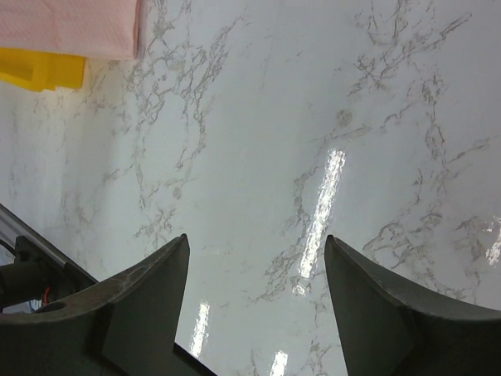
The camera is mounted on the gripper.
- What distance lies between the pale pink towel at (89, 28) and the tips of the gripper?
A. 355 millimetres B. 657 millimetres
- A. 355 millimetres
